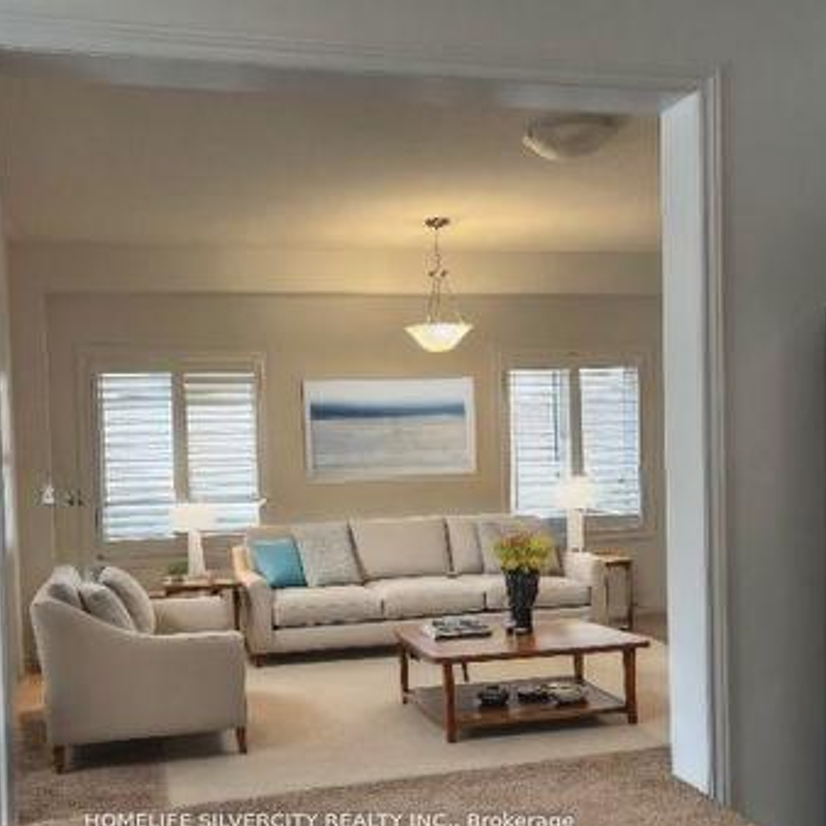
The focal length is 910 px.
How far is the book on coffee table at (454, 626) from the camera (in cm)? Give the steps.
Endpoints: (425, 629), (490, 625)
True size ≈ 35.8 cm
Size in the image = √((490 − 425)² + (629 − 625)²) = 65 px
Depth = focal length × true size / size in the image = 910 × 35.8 / 65 = 501.2 cm
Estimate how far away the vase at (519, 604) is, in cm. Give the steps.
Endpoints: (521, 568), (521, 633)
True size ≈ 35.7 cm
Size in the image = 633 − 568 = 65 px
Depth = focal length × true size / size in the image = 910 × 35.7 / 65 = 499.8 cm
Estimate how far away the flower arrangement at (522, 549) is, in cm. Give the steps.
Endpoints: (496, 552), (555, 552)
True size ≈ 32.9 cm
Size in the image = 555 − 496 = 59 px
Depth = focal length × true size / size in the image = 910 × 32.9 / 59 = 507.4 cm
